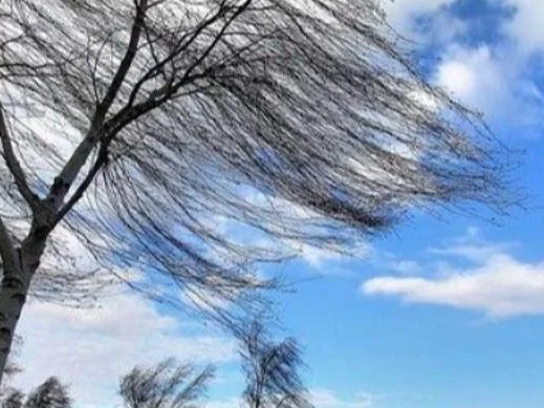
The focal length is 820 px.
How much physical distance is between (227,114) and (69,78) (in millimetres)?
1344

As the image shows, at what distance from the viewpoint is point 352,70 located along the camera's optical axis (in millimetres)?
5563

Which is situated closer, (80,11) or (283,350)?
(80,11)

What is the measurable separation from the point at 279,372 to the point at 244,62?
1335 inches

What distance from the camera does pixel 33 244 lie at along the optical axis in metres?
5.68

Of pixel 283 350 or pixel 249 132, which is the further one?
pixel 283 350

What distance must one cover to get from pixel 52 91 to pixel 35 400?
45.6 m

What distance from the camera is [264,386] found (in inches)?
1515

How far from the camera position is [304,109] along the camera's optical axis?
556cm

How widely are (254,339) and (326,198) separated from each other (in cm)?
196

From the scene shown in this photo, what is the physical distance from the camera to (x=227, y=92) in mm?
5770

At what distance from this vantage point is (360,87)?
5521mm

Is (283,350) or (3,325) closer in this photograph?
(3,325)

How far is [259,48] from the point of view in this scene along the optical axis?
5743mm

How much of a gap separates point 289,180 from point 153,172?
1131mm

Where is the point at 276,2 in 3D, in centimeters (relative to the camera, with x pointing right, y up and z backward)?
(3, 144, -584)

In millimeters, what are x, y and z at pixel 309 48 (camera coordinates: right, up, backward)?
(263, 1080, -5664)

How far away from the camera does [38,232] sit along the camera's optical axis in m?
5.71

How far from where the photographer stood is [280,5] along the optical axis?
5829mm

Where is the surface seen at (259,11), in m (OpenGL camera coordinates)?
(-0.09, 1.40, -5.90)

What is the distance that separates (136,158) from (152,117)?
0.33 meters
